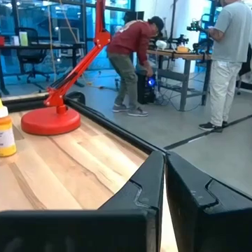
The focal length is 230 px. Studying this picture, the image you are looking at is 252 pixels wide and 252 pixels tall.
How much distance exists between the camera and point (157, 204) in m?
0.060

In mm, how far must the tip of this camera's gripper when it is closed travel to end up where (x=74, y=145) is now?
439

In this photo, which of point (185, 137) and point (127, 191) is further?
point (185, 137)

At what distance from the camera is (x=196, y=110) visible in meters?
3.057

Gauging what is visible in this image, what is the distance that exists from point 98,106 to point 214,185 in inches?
120.39

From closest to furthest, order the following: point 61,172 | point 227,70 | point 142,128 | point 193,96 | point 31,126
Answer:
1. point 61,172
2. point 31,126
3. point 227,70
4. point 142,128
5. point 193,96

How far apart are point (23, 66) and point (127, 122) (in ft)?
7.365

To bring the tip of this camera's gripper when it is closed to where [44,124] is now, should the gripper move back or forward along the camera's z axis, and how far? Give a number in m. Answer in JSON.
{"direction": "forward", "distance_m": 0.465}

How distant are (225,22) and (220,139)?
3.605 ft

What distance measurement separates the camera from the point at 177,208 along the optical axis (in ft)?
0.265

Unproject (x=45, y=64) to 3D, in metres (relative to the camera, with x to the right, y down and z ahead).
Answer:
(-1.316, -1.013, 3.897)

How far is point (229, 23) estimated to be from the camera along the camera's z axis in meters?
1.892

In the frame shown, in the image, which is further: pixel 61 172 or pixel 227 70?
pixel 227 70

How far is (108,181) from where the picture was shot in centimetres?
40.4

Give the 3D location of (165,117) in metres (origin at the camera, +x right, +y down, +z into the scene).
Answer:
(0.485, -0.098, 2.752)

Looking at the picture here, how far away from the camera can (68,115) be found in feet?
2.054

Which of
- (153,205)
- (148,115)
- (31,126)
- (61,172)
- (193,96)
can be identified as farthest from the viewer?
(193,96)

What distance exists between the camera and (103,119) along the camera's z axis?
0.637 metres

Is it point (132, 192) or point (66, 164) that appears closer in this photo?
point (132, 192)

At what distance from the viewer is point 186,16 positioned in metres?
3.350

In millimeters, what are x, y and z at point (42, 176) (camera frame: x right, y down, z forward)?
(-145, 88, 412)

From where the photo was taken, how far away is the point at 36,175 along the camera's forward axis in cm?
41.4

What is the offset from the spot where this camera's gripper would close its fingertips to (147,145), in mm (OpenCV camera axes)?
(27, 24, 395)

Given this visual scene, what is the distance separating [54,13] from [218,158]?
3.308 metres

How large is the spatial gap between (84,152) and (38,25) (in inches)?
150.13

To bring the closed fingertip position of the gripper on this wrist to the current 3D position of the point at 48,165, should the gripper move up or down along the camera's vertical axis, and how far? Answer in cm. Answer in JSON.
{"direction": "down", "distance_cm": 5.6}
